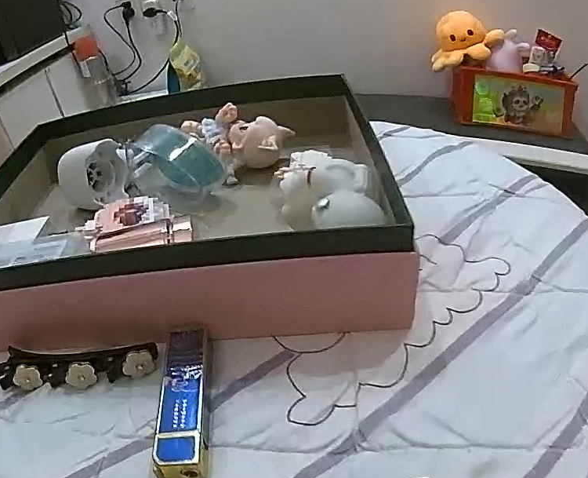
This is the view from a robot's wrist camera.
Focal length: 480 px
**Question:** Locate a clip with one point.
**Answer:** (76, 366)

**Question:** The spot at pixel (23, 469) is how far from the blue case at (183, 414)?
**Answer:** About 8.1 centimetres.

**Question:** distance from camera to the spot at pixel (414, 257)?
**Answer:** About 21.0 centimetres.

**Question:** please estimate depth for the spot at pixel (201, 376)
**Answer:** About 20.1 centimetres.

